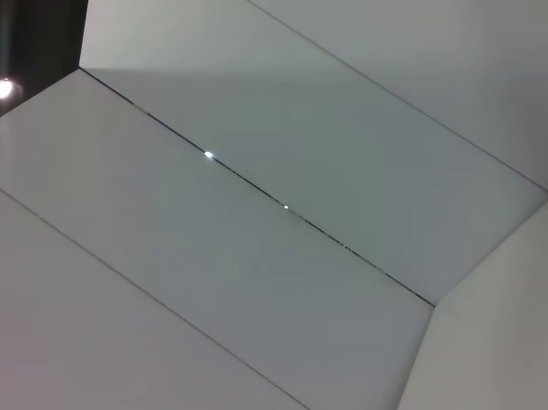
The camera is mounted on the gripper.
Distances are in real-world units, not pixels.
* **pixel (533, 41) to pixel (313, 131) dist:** 44 centimetres
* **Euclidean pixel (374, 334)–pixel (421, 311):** 14 centimetres
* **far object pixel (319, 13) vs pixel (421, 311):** Pixel (421, 311)
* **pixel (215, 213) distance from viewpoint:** 124 centimetres
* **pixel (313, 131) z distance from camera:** 116 centimetres
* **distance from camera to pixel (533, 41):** 89 centimetres
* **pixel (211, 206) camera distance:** 125 centimetres
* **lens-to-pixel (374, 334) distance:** 119 centimetres
